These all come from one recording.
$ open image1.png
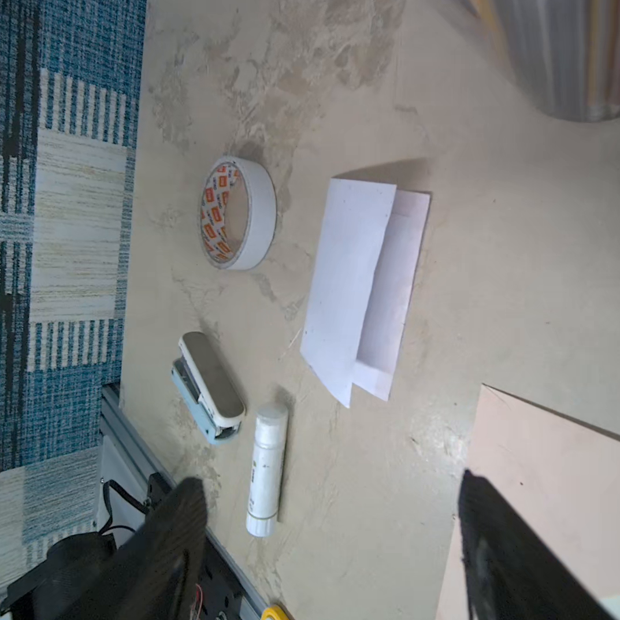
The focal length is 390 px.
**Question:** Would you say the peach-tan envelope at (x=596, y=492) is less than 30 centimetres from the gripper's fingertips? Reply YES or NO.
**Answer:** YES

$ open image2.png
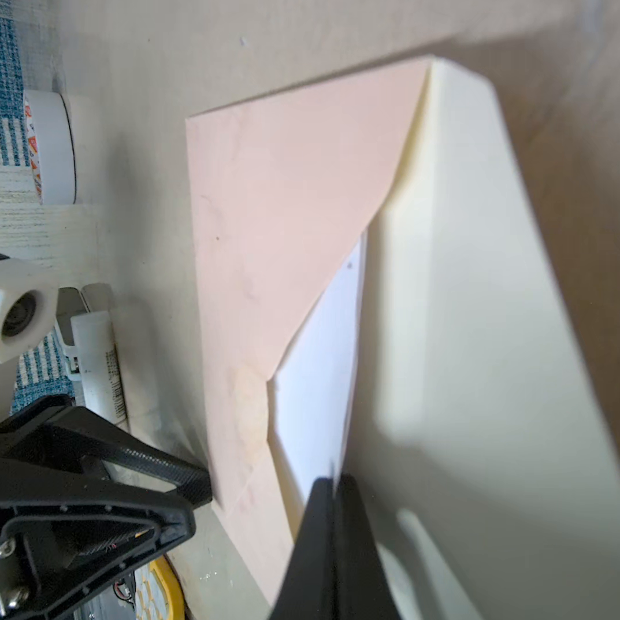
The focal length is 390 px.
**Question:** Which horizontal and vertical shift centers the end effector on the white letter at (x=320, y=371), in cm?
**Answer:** left by 0.2 centimetres and up by 2.4 centimetres

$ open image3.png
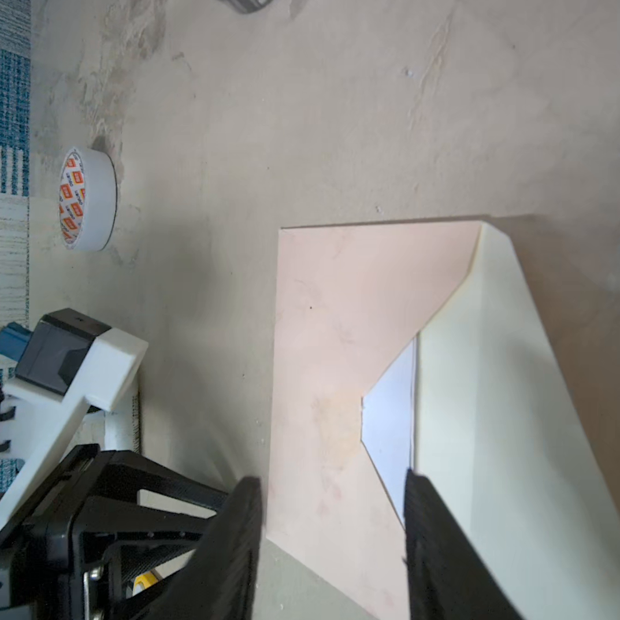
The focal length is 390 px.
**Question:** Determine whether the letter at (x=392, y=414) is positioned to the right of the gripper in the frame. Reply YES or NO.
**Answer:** YES

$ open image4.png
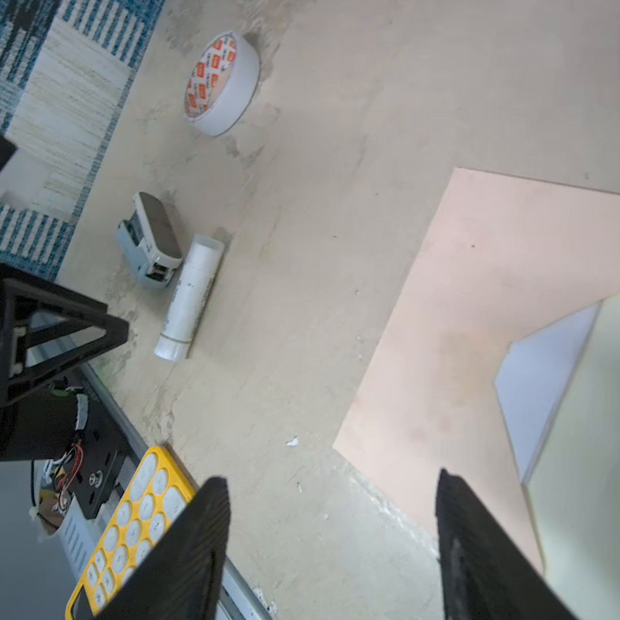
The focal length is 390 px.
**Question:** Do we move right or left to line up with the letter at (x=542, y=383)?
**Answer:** right

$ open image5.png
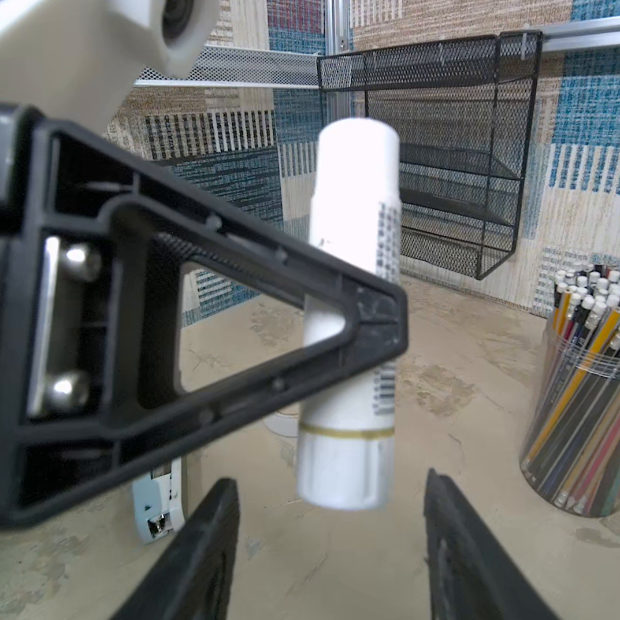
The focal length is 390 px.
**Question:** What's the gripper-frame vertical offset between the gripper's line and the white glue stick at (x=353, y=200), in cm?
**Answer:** up by 6.0 centimetres

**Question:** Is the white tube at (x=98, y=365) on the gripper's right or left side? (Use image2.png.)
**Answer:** left

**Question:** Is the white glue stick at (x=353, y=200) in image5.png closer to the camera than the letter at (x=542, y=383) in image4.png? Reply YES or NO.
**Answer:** YES

